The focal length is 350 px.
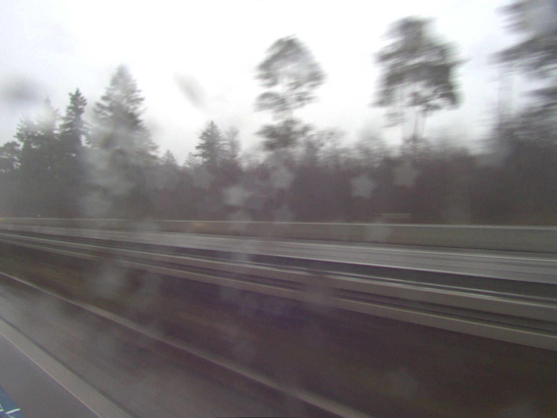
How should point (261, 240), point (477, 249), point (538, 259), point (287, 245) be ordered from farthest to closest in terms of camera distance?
point (261, 240)
point (287, 245)
point (477, 249)
point (538, 259)

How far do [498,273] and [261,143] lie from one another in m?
36.2

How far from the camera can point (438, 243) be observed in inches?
122

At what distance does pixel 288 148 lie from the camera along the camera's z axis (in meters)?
38.2

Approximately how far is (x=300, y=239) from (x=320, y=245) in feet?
0.90

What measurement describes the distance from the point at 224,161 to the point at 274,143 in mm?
7663

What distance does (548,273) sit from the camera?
2964 mm

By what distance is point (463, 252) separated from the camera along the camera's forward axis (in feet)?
9.88

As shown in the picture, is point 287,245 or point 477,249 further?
point 287,245

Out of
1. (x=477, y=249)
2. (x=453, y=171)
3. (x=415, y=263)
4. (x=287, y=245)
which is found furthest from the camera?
(x=453, y=171)

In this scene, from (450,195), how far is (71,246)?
30246 millimetres

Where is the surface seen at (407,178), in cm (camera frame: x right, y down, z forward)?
(1125, -258, 3115)

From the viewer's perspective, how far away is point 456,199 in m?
26.6

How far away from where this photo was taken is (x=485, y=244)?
2.91 metres

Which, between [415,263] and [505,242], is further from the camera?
[415,263]

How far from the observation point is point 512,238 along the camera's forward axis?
9.10 feet

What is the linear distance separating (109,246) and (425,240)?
6.53m

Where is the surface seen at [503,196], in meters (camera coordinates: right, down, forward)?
(15.32, -0.85, 24.57)

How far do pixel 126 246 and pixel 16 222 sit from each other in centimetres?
627

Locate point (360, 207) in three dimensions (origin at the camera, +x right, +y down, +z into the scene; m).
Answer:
(0.83, -0.01, 3.57)

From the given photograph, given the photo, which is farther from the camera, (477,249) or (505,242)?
(477,249)

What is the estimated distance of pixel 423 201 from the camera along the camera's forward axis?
27.9 m

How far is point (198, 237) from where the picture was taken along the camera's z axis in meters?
5.10
